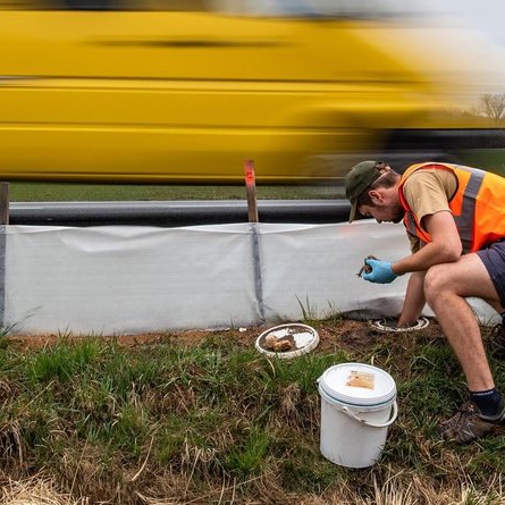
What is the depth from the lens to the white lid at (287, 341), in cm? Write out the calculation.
Edge pixels: (254, 344), (319, 337)
Real size across the view: about 39.7 cm
Size in pixels = sqrt((319 - 254)^2 + (344 - 337)^2) = 65 px
Focal length: about 600 px
Distance from the camera = focal length * real size / size in pixels = 600 * 39.7 / 65 = 366.5 cm
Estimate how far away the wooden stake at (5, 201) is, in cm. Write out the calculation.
Edge pixels: (5, 182), (4, 225)
Real size across the view: about 29.8 cm
Size in pixels = sqrt((5 - 4)^2 + (225 - 182)^2) = 43 px
Distance from the camera = focal length * real size / size in pixels = 600 * 29.8 / 43 = 415.8 cm
